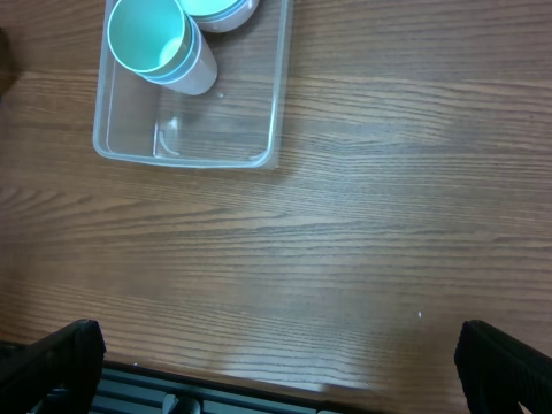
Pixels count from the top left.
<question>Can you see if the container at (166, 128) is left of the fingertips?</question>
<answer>Yes</answer>
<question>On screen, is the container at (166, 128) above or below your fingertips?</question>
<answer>Above</answer>
